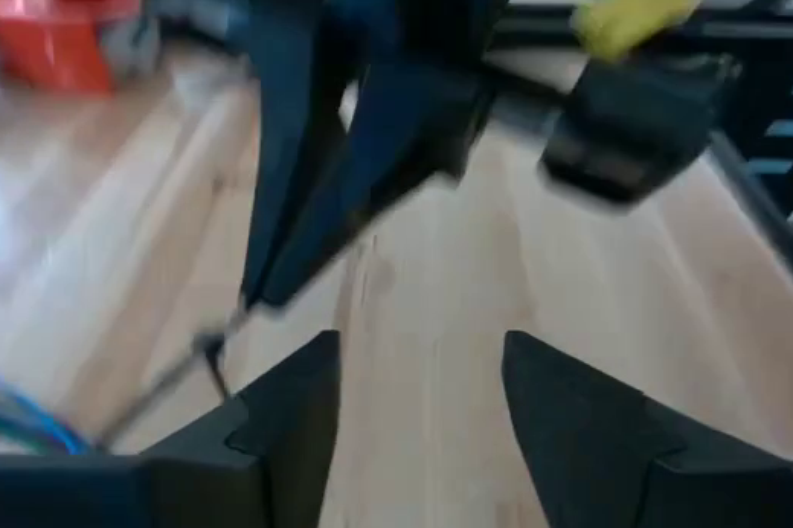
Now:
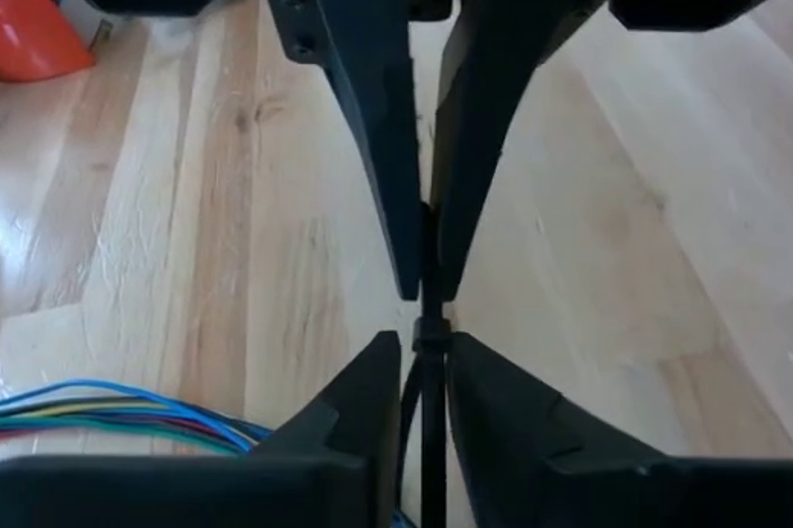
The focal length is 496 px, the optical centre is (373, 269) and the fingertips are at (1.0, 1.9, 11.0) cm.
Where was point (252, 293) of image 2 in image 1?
[162, 337]
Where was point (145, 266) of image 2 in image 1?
[83, 283]
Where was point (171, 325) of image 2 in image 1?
[82, 343]
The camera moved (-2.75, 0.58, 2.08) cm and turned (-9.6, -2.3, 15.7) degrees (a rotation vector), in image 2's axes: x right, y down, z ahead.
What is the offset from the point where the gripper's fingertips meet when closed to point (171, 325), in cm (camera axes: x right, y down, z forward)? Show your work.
Match in image 1: (82, 343)
Lens distortion: small
With the camera's turn undone = (82, 343) rotated by (9.6, 2.3, -15.7) degrees = (132, 329)
Shift in x = 132 − 171 = -39 px
Pixels from centre = 132 − 373 = -241 px
Depth = (focal length × move right − pixels from centre × move ahead) ÷ shift = (496 × (-2.75) − (-241) × 2.08) ÷ (-39) = (-1364 − (-501.28)) ÷ (-39) = -862.72 ÷ (-39) = 22.1 cm
Right of the camera = (x − centre x) × depth ÷ focal length = (171 − 373) × 22.1 ÷ 496 = -9.0 cm
Down from the camera = (y − centre y) × depth ÷ focal length = (325 − 269) × 22.1 ÷ 496 = 2.5 cm
From the fingertips = (right, down, depth) − fingertips = (-9.0, 2.5, 22.1) − (1.0, 1.9, 11.0) = (-10.0, 0.6, 11.1) cm
Between the fingers? no
